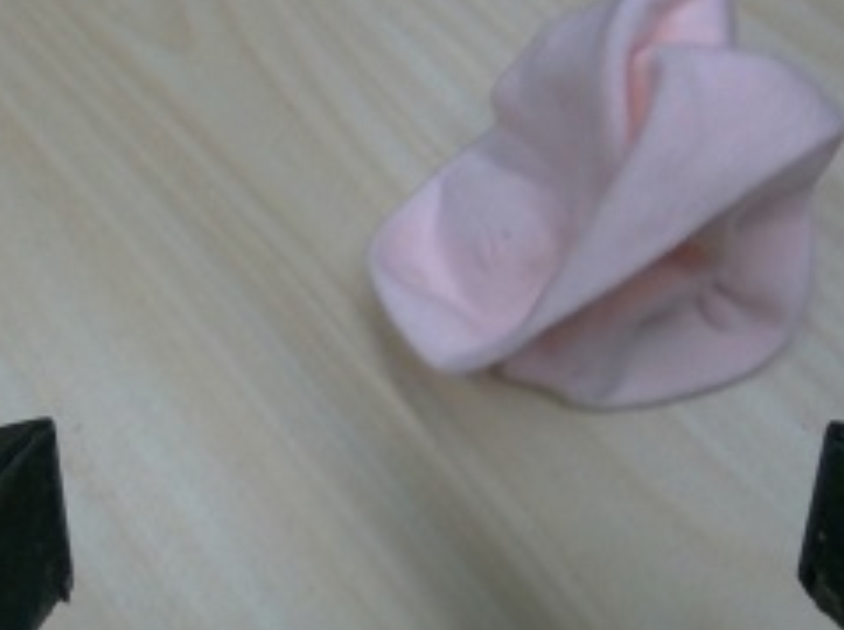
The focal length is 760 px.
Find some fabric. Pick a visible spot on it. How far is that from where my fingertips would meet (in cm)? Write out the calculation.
Where the fingertips would meet: pixel (426, 439), depth ≈ 11.2 cm
Fabric: pixel (593, 260), depth ≈ 13.9 cm
Forward = object depth - fingertip depth = 13.9 - 11.2 = 2.7 cm
Right of the fingertips ≈ 3.3 cm
Down from the fingertips ≈ -3.1 cm
Straight-line distance = sqrt(forward^2 + right^2 + down^2) = sqrt(2.7^2 + 3.3^2 + (-3.1)^2) = 5.3 cm
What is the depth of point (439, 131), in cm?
19.8
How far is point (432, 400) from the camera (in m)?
0.184
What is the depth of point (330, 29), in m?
0.209
